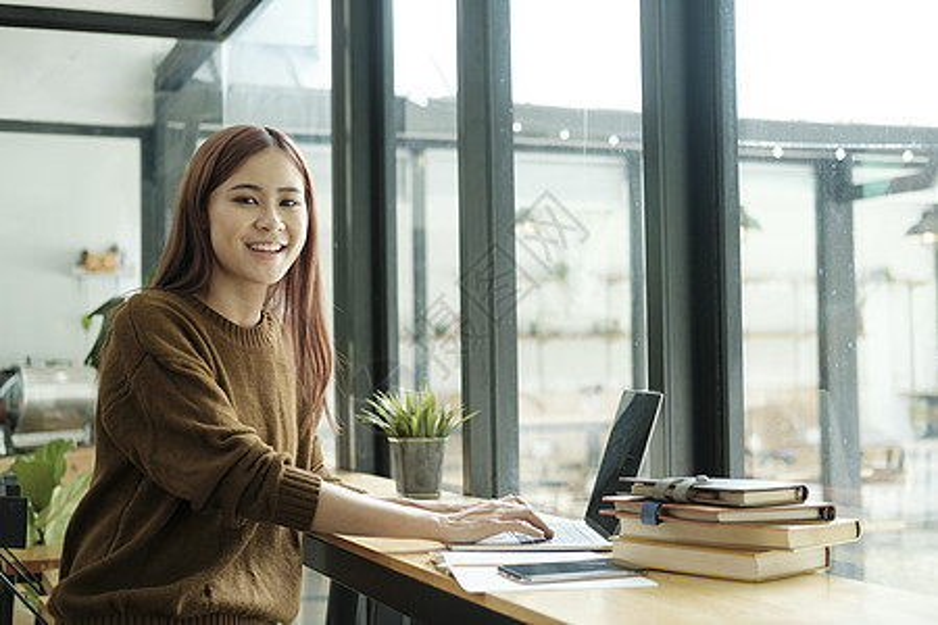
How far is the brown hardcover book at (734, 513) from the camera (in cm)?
154.6
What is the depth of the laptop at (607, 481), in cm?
197.4
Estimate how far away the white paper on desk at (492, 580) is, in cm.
164.9
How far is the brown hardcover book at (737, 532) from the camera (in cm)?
154.6
